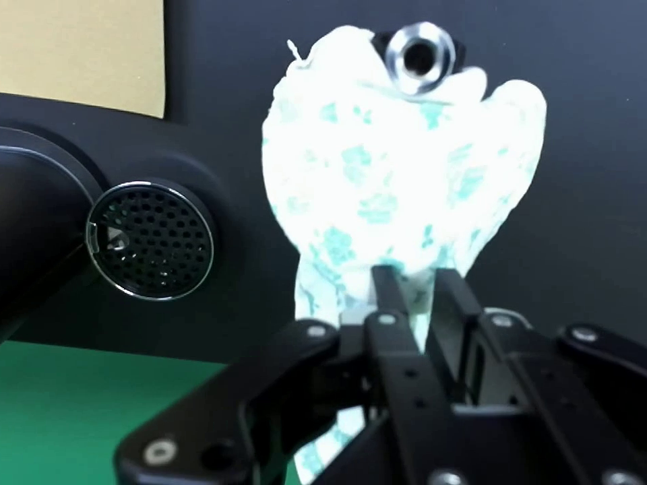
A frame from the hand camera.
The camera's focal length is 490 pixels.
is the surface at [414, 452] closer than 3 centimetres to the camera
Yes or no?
no

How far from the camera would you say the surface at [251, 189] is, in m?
0.368 metres

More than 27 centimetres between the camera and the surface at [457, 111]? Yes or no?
no

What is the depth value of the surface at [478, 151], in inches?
6.1 inches

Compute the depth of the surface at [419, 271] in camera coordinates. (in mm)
167 millimetres

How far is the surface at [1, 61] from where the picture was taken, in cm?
33.4 centimetres

